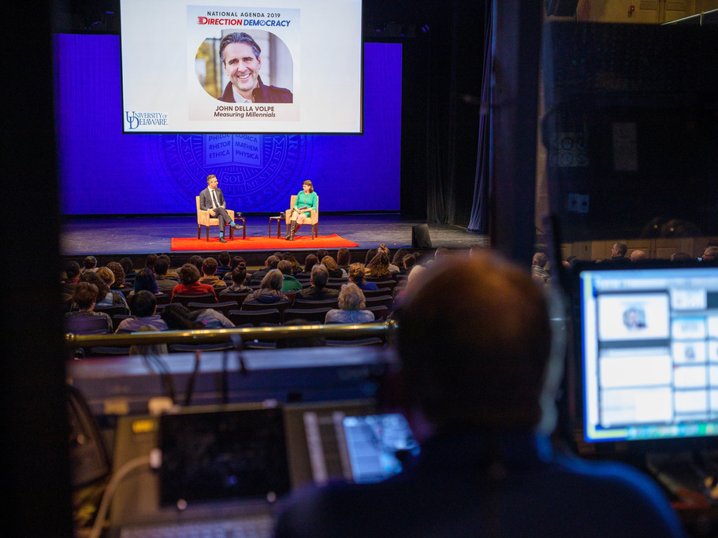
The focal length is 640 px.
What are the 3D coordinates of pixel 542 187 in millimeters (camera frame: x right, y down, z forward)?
(1230, -549, 4294)

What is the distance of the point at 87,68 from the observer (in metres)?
12.2

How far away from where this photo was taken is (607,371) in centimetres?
113

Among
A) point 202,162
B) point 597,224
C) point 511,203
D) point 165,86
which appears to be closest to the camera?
point 511,203

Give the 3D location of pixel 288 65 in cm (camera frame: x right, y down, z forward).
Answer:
(-97, -280, 876)

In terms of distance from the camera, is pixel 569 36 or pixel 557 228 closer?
pixel 557 228

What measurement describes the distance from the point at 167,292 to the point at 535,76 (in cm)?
466

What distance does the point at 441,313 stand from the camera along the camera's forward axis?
68cm

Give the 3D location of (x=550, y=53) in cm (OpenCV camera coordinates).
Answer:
(52, -58, 173)

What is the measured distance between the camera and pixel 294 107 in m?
9.13

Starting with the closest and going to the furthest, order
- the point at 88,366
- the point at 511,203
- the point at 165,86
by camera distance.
1. the point at 88,366
2. the point at 511,203
3. the point at 165,86

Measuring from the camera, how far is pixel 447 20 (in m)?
11.7

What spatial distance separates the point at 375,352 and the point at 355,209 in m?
12.6

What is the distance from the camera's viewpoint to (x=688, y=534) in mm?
1111

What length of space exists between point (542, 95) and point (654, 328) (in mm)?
1007

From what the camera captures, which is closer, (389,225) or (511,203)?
(511,203)

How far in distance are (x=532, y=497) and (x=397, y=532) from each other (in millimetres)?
148

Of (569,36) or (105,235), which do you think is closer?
(569,36)

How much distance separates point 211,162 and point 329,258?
301 inches

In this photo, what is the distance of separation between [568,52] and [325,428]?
1.23m

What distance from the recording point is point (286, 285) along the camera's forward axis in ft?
16.9

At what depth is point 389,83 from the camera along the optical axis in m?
13.4

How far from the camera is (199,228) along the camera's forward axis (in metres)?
10.2
